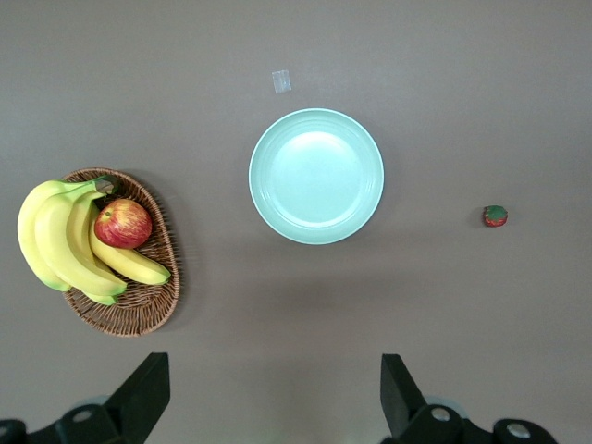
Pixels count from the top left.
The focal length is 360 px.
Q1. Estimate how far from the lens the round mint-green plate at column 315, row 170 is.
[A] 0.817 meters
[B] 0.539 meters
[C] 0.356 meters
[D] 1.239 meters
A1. B

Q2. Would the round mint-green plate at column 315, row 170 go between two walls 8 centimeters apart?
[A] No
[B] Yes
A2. A

